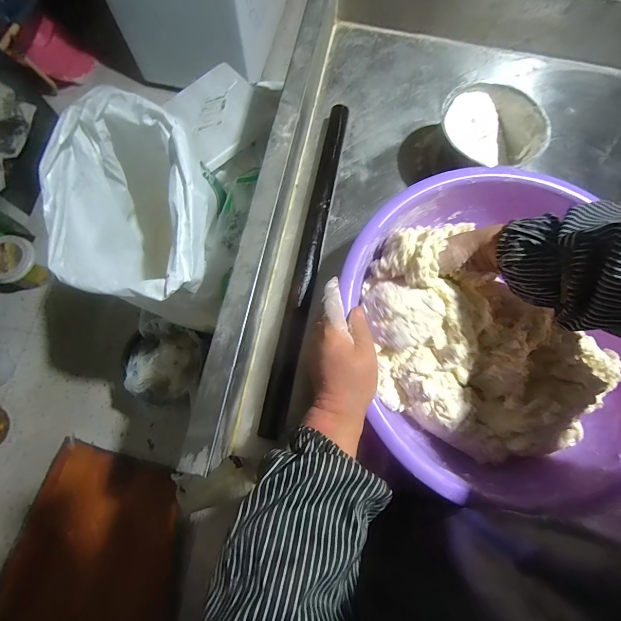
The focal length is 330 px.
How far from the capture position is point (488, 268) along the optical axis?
346mm

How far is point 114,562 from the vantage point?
1019 millimetres

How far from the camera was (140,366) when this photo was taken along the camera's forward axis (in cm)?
87.2

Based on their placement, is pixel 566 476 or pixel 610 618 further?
pixel 566 476

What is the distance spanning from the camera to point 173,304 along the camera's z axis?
631 mm

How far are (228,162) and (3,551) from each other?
139.5cm

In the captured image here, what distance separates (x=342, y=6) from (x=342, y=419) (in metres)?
0.702

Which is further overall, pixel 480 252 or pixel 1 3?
pixel 1 3

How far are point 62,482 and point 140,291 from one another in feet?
3.192

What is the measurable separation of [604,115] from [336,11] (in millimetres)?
510

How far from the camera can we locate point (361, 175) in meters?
0.522

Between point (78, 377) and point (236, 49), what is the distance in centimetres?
130.3

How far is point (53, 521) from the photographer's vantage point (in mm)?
1041

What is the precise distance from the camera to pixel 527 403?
0.355 metres

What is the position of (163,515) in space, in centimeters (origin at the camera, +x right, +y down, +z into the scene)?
(-48.2, 67.3, 106.5)

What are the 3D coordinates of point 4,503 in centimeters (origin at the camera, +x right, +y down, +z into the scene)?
(-99.3, 62.6, 105.4)

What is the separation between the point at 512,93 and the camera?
0.473 m

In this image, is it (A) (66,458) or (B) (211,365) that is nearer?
(B) (211,365)

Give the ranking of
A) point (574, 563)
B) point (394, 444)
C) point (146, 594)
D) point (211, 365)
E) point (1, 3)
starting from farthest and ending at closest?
point (1, 3)
point (146, 594)
point (211, 365)
point (394, 444)
point (574, 563)

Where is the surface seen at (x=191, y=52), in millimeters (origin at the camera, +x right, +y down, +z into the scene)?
(-456, -987, 1244)

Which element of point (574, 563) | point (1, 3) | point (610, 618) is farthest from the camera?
point (1, 3)

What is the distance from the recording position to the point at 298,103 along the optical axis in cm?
43.1

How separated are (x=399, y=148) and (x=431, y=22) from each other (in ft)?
0.916
